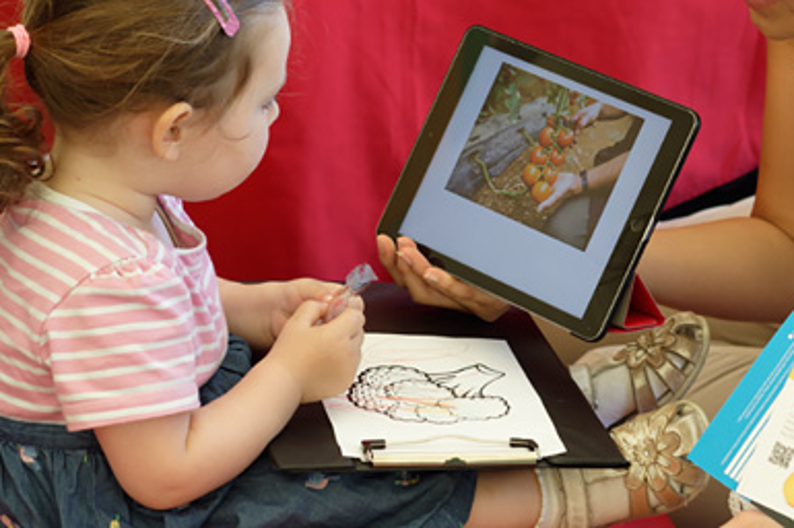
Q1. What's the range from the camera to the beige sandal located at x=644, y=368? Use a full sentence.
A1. Along the camera's viewing axis, the beige sandal located at x=644, y=368 is 1.70 metres out.

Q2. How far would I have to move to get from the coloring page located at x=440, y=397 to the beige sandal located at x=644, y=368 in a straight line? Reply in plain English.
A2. Straight-line distance, the coloring page located at x=440, y=397 to the beige sandal located at x=644, y=368: 0.19 metres.

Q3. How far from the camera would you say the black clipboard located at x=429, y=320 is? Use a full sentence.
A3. The camera is separated from the black clipboard located at x=429, y=320 by 1.66 metres.

